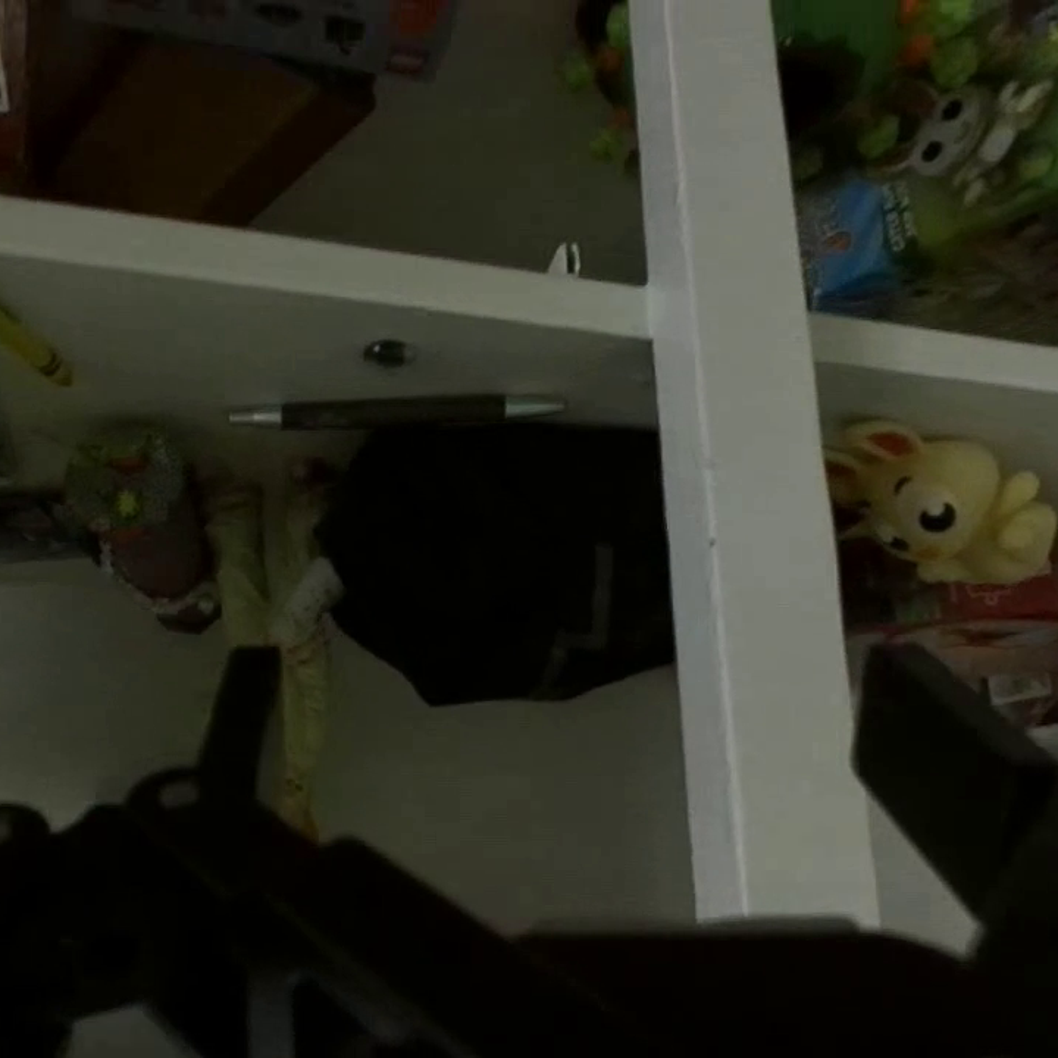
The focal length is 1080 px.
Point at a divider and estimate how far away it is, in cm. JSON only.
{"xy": [744, 487], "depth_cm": 34.2}
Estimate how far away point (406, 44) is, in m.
0.551
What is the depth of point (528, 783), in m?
0.739
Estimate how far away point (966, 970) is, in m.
0.080
